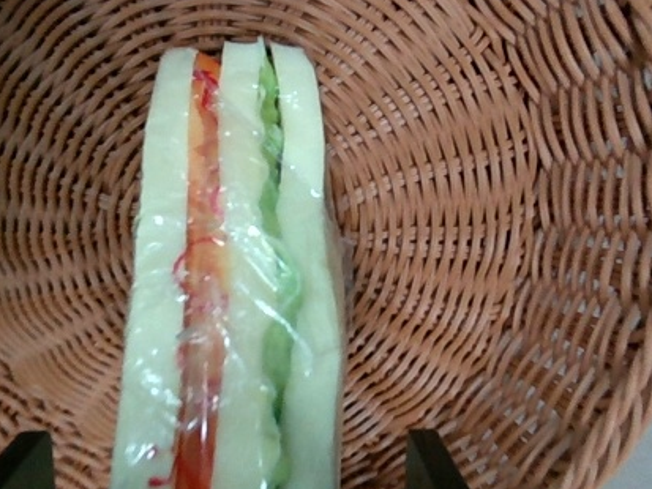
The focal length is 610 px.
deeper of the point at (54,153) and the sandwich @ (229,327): the point at (54,153)
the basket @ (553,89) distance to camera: 193 millimeters
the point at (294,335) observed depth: 139 millimeters
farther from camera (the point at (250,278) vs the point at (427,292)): the point at (427,292)
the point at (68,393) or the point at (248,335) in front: the point at (248,335)
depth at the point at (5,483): 119 millimeters
